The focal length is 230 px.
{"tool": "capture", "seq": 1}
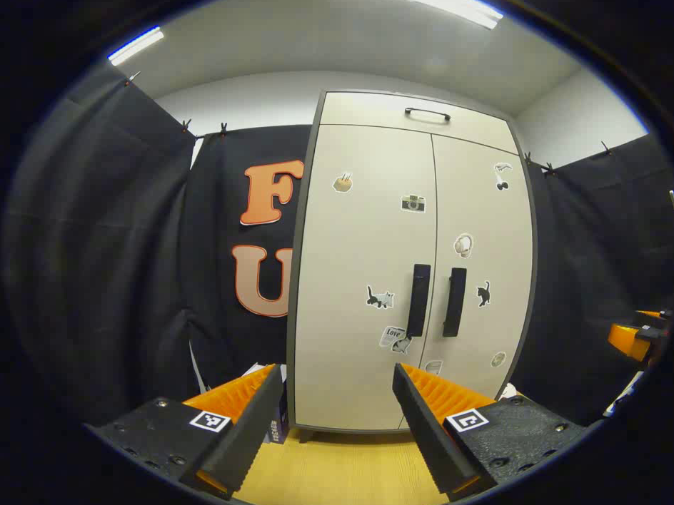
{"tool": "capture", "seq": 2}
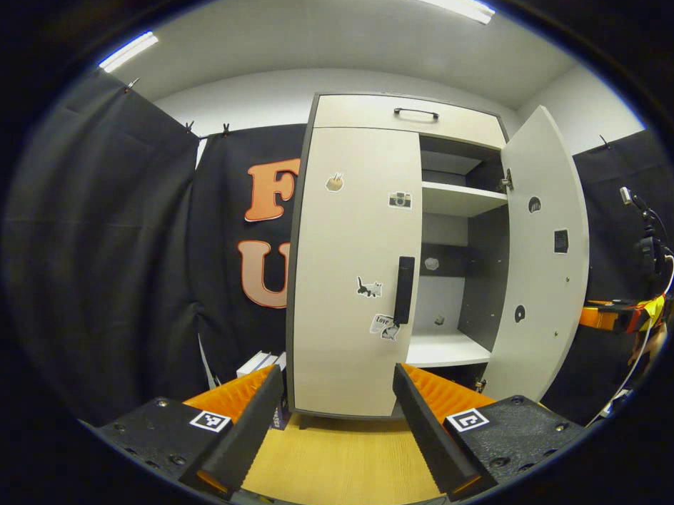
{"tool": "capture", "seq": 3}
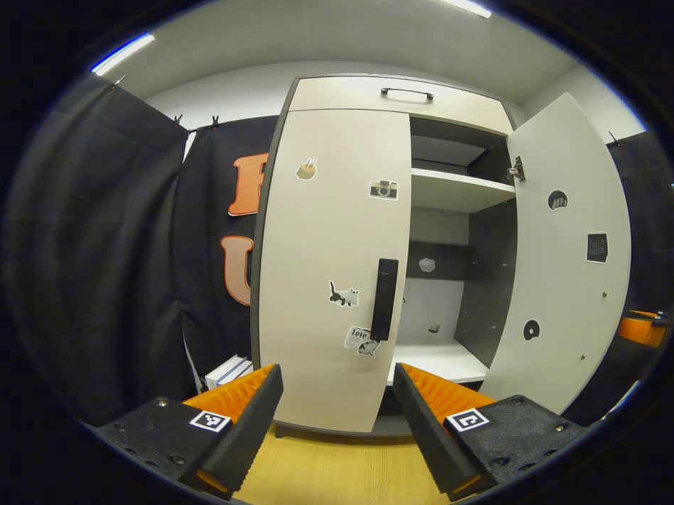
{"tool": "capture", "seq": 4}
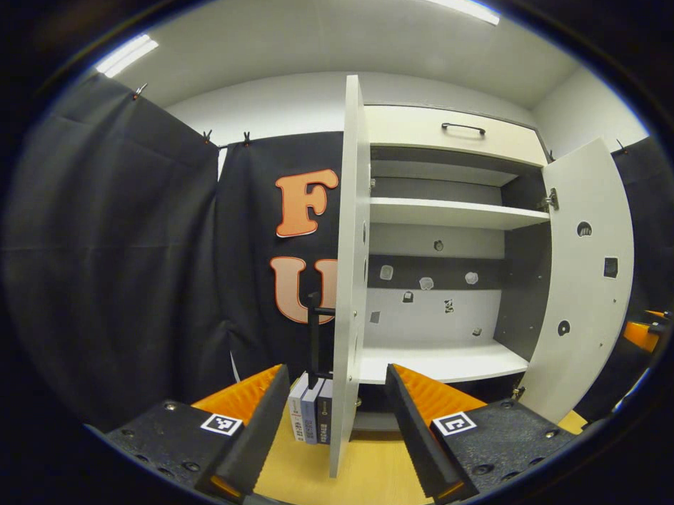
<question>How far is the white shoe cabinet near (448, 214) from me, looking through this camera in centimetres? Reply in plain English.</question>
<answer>Estimated at 50.7cm.</answer>
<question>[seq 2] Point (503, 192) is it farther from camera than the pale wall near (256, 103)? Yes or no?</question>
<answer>no</answer>
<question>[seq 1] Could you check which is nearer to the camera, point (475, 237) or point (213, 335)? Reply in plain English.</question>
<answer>Point (475, 237) is nearer.</answer>
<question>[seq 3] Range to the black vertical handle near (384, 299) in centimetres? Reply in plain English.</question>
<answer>That's 35.0cm.</answer>
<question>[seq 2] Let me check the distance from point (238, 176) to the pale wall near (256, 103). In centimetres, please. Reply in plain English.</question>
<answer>It's about 59.6cm.</answer>
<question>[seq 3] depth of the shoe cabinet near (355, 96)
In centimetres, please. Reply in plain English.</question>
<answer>The camera is 39.7cm from the shoe cabinet near (355, 96).</answer>
